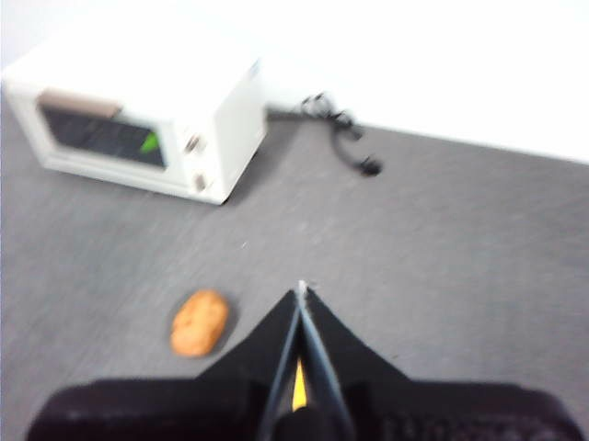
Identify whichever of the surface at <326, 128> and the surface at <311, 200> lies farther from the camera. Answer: the surface at <326, 128>
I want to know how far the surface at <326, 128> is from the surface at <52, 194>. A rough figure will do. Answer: 546 mm
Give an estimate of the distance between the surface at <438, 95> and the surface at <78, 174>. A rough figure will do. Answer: 709 mm
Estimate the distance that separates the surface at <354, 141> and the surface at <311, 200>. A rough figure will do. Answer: 202 mm
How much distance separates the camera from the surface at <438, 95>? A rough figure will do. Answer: 835 mm
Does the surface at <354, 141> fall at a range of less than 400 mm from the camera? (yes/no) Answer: no
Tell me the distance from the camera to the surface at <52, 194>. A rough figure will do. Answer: 745 mm
